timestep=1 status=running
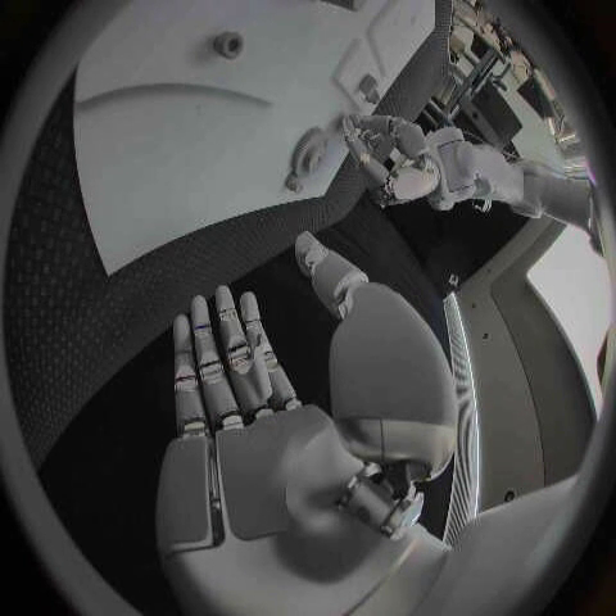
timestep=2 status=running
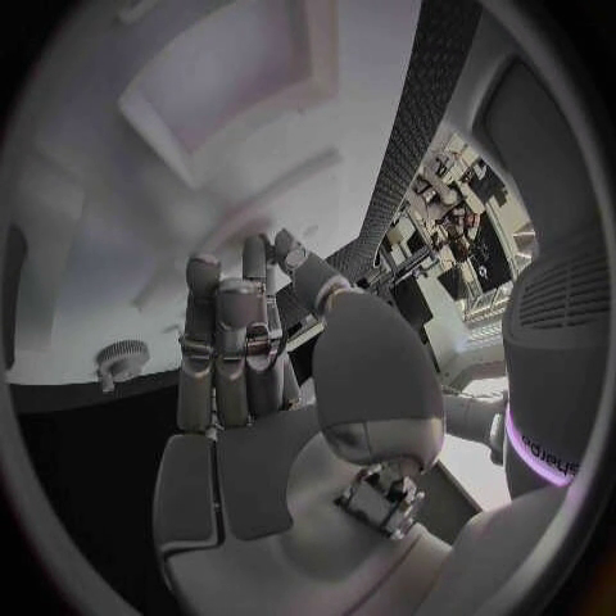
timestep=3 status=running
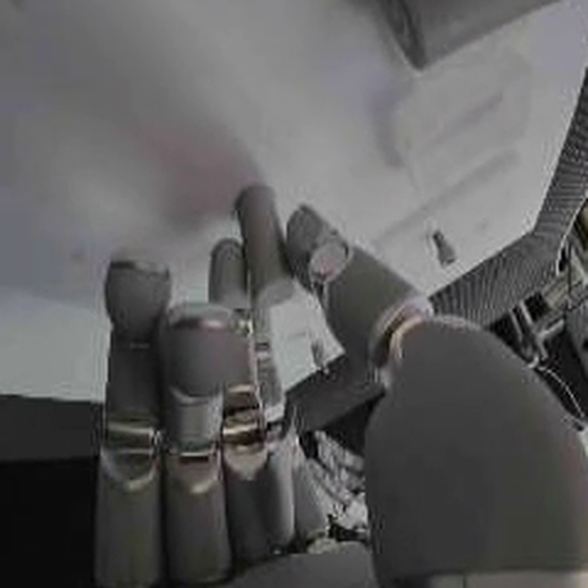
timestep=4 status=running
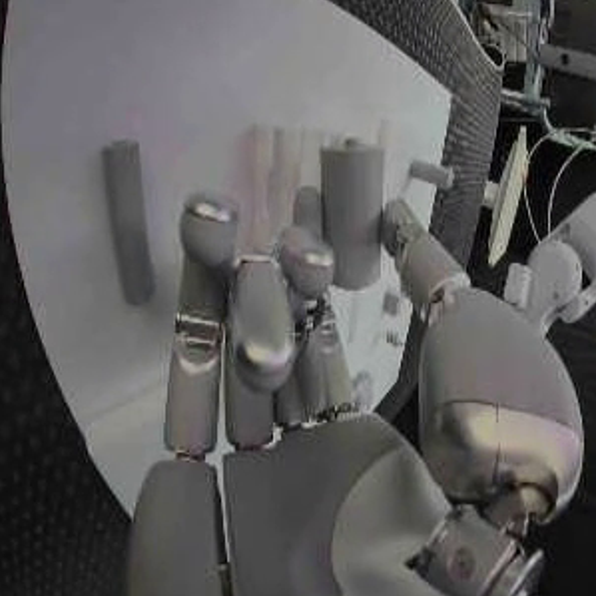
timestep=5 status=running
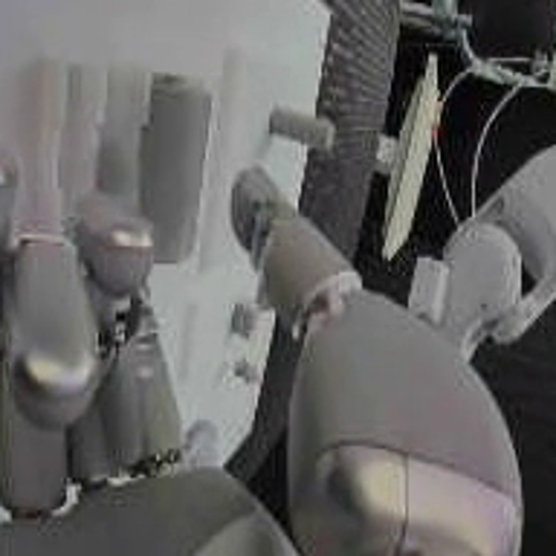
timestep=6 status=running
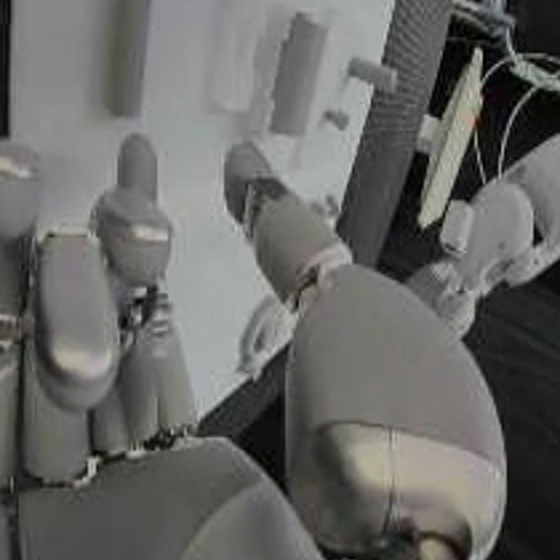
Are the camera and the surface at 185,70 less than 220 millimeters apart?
yes

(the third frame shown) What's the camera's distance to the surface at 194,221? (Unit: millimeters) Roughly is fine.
136

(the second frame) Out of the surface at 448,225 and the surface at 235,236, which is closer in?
surface at 235,236

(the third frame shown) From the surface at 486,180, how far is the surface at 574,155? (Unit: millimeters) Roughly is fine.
122

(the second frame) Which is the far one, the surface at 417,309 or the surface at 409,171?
surface at 417,309

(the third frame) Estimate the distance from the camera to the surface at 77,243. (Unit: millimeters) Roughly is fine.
115

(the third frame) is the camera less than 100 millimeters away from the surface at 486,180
no

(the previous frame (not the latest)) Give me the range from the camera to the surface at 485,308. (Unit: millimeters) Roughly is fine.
370

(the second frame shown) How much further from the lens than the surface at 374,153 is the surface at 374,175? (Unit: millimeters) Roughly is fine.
26

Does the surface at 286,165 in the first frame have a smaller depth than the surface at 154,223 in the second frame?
no

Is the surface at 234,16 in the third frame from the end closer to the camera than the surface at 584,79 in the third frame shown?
yes

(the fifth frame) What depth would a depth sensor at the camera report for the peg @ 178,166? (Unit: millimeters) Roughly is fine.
143

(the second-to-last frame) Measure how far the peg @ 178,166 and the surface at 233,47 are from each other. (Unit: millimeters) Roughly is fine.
86

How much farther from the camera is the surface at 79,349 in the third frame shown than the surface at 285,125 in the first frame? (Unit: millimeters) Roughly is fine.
37

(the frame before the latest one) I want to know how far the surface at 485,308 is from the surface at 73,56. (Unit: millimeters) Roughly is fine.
389

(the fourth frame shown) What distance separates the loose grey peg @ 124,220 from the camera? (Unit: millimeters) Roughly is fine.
90

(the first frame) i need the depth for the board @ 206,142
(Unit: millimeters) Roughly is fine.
97

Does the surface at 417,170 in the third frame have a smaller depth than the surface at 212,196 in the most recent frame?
yes

